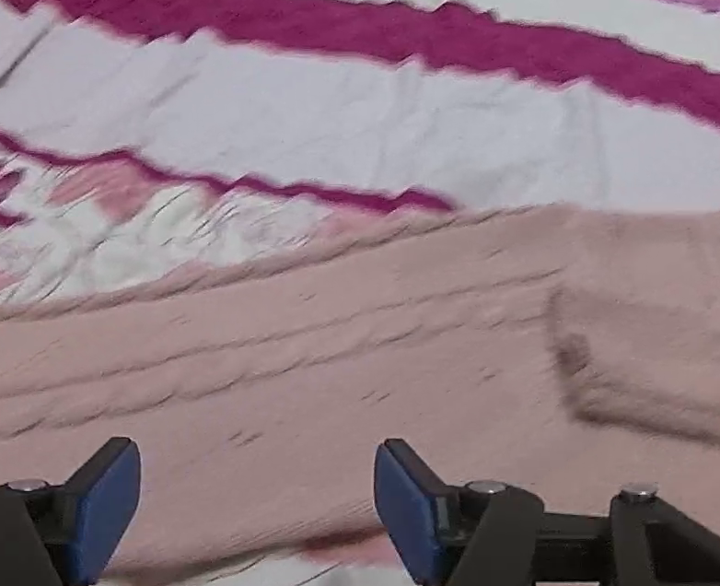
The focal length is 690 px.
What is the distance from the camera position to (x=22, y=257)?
307 millimetres

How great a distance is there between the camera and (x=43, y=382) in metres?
0.25

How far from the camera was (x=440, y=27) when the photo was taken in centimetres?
61.6

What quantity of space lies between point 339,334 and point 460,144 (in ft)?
0.67

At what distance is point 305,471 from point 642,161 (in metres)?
0.34

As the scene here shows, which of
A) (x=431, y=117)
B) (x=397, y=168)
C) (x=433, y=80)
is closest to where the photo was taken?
(x=397, y=168)

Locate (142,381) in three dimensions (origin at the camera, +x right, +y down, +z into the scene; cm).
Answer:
(-8.3, 3.5, 25.5)

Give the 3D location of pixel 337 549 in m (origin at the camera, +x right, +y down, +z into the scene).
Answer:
(-0.005, 0.082, 0.209)

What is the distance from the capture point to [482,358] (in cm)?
28.4

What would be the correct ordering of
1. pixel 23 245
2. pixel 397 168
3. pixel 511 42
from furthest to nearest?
pixel 511 42 → pixel 397 168 → pixel 23 245

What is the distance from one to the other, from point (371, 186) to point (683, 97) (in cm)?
36.8

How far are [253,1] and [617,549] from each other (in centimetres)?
65.4

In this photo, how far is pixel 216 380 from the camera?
0.26 m

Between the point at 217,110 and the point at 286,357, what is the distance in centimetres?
23.4

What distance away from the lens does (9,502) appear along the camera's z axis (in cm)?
8.8

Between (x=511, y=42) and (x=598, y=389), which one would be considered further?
(x=511, y=42)

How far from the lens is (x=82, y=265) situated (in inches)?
12.14

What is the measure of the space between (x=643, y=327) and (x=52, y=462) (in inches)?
10.22

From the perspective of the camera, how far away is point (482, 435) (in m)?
0.25

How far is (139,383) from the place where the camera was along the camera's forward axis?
25.4 cm

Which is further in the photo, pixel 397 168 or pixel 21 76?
pixel 21 76

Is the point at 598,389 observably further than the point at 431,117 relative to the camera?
No

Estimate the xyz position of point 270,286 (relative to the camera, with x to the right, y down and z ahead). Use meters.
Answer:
(-0.040, -0.003, 0.304)
